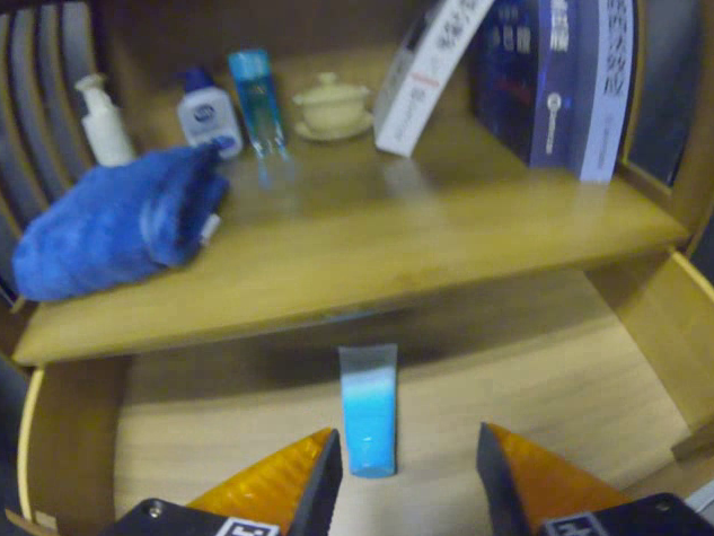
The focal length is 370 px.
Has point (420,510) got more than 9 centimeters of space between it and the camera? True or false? True.
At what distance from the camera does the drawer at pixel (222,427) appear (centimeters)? About 26.9 centimeters.
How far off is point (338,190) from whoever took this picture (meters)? About 0.291 meters.
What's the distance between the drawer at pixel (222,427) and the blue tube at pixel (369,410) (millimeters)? About 132 millimeters.
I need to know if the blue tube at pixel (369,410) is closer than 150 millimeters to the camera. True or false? False.
